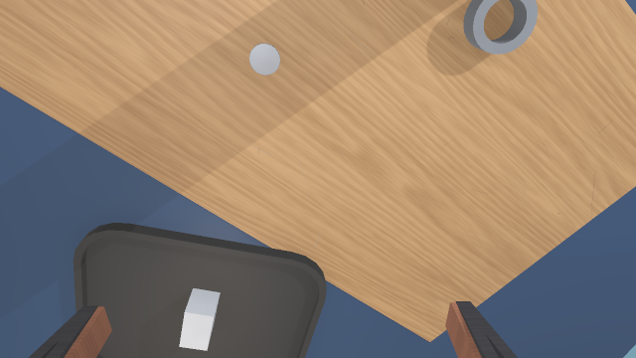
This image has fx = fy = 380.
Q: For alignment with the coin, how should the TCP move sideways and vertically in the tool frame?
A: Translate 2.7 cm left and 4.1 cm up.
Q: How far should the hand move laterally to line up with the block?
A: Close to 10.6 cm left.
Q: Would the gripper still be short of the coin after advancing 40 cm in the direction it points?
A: No
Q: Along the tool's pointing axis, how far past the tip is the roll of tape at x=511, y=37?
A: Roughly 22.1 cm ahead of the tips.
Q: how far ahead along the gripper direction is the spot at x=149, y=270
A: 22.8 cm more.
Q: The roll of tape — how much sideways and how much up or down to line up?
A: Move the gripper 16.5 cm right and 5.8 cm up.
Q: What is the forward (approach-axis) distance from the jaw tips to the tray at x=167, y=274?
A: About 22.8 cm, forward only.
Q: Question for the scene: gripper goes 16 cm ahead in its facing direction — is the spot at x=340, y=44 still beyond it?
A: Yes
